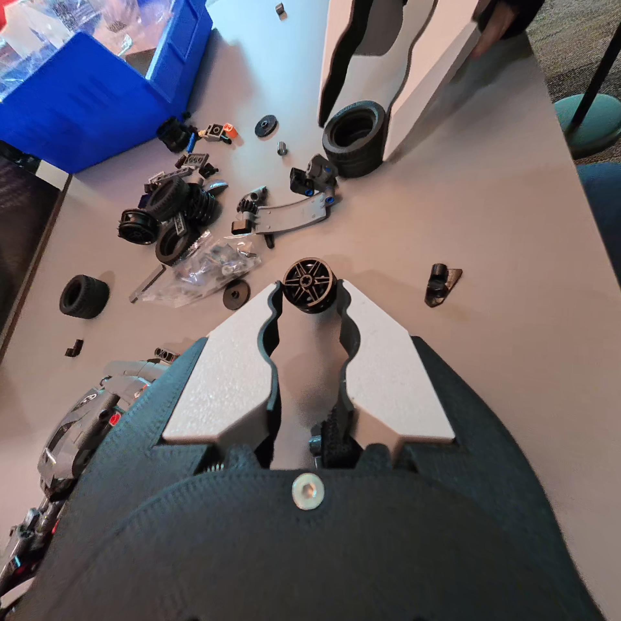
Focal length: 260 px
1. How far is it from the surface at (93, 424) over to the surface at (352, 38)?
Around 27.3 cm.
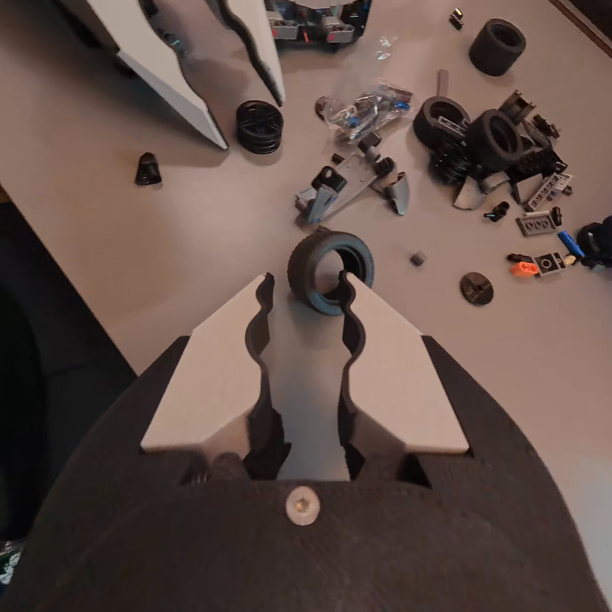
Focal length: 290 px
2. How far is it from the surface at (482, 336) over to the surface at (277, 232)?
Around 14.8 cm.
